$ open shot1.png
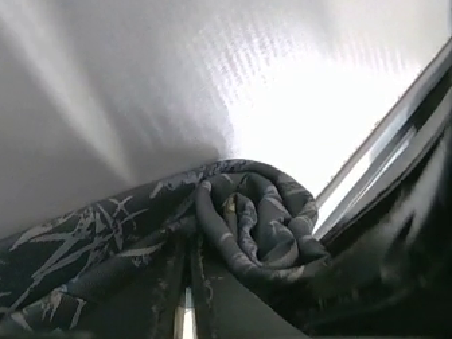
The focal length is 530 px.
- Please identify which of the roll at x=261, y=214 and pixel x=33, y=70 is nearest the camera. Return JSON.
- {"estimate": "pixel x=33, y=70"}
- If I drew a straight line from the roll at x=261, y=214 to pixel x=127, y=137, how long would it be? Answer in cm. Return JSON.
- {"estimate_cm": 4.1}
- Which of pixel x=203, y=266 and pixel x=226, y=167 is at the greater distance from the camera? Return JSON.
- {"estimate": "pixel x=226, y=167"}
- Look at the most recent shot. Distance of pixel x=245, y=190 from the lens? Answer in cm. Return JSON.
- {"estimate_cm": 14.4}
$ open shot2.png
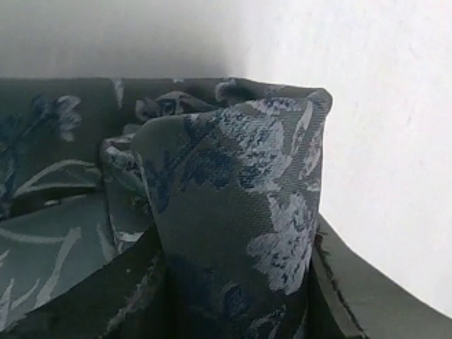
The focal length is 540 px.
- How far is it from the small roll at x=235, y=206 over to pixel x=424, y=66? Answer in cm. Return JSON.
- {"estimate_cm": 21.1}
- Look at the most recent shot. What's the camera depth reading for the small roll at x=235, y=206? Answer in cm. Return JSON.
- {"estimate_cm": 9.3}
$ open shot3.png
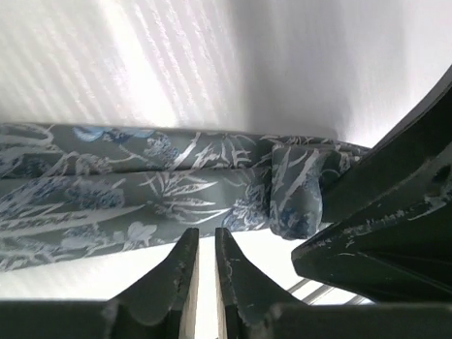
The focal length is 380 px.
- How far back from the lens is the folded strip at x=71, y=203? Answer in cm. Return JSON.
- {"estimate_cm": 12.2}
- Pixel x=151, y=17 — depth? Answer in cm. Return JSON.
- {"estimate_cm": 13.8}
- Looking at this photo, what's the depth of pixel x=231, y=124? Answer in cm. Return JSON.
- {"estimate_cm": 16.5}
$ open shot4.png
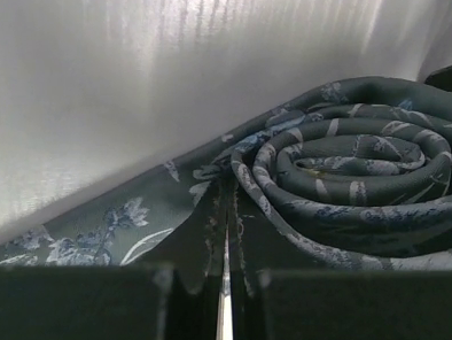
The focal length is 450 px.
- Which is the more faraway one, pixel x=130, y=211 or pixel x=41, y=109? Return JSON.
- {"estimate": "pixel x=130, y=211"}
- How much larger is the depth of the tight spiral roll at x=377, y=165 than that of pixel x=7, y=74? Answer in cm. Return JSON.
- {"estimate_cm": 2.1}
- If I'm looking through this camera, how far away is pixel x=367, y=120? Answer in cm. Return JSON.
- {"estimate_cm": 13.3}
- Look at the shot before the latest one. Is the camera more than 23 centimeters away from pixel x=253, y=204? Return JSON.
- {"estimate": false}
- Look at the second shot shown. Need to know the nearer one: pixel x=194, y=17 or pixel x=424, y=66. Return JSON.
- {"estimate": "pixel x=194, y=17"}
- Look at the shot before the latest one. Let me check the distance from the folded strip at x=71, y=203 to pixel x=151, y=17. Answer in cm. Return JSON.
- {"estimate_cm": 7.3}
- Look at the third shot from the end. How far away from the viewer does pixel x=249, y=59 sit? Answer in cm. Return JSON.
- {"estimate_cm": 20.6}
